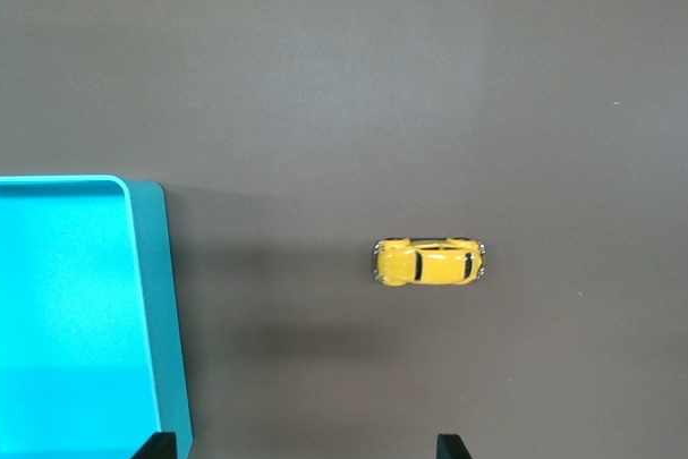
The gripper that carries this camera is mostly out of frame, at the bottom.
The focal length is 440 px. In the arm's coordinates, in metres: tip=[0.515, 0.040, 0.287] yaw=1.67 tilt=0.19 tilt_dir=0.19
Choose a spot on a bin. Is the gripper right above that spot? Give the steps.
Bin: at (158, 307)
Going straight down, the gripper lands at: (321, 255)
Offset right in the picture: about -0.150 m
Offset up in the picture: about -0.031 m
Picture right, in the arm's axes = (cos(yaw), sin(yaw)) = (cos(1.67), sin(1.67)) = (-0.099, 0.995)
Picture up, in the arm's axes = (-sin(yaw), cos(yaw)) = (-0.995, -0.099)
Move = offset right * picture right + offset up * picture up = -0.150 * (-0.099, 0.995) + (-0.031) * (-0.995, -0.099) = (0.046, -0.146) m
Target = tip + move = (0.515, 0.040) + (0.046, -0.146) = (0.561, -0.106) m
Length of the move = sqrt(0.046^2 + (-0.146)^2) = 0.153 m
Lined up (within 0.02 m)? 0.153 >= 0.02, so no
